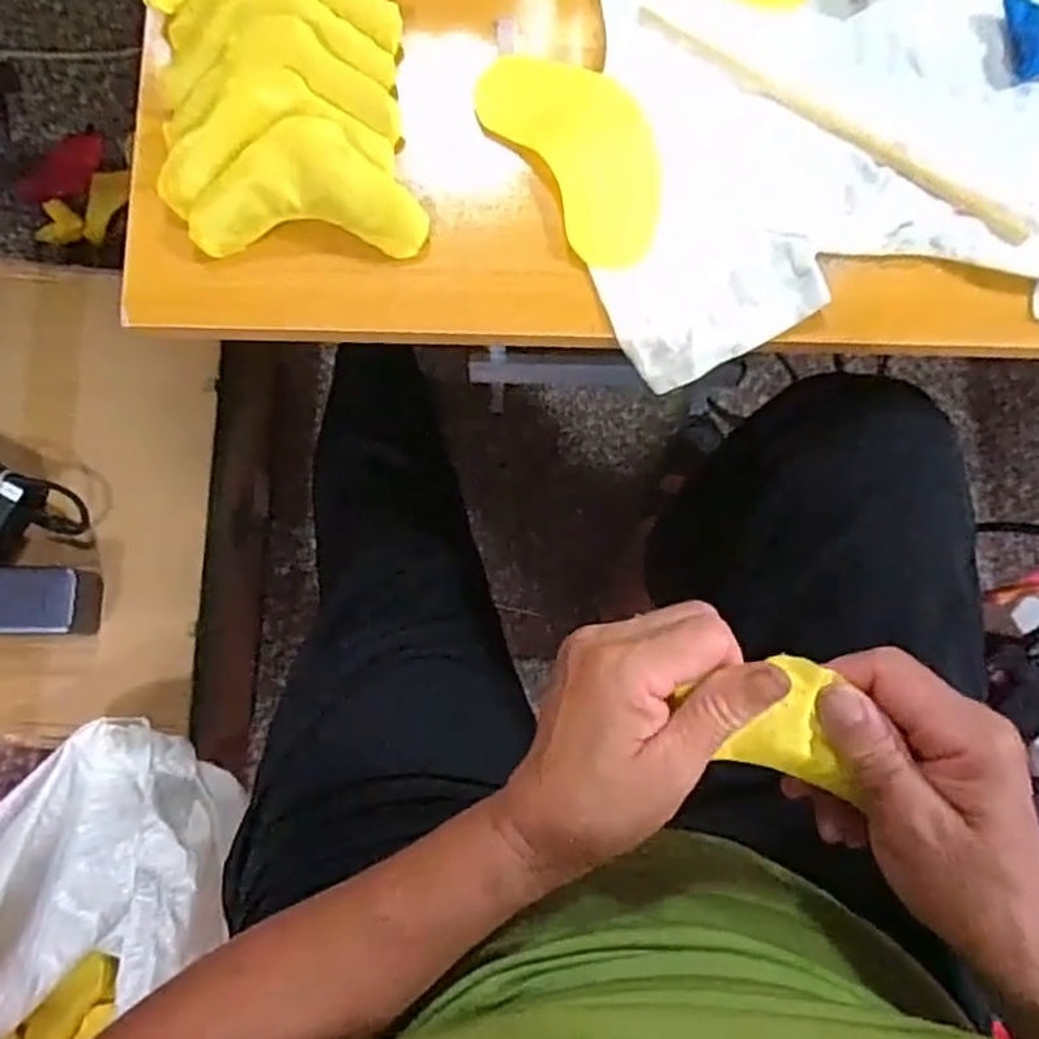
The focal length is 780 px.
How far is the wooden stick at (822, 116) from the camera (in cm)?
39.7
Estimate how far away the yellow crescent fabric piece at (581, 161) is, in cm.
39.0
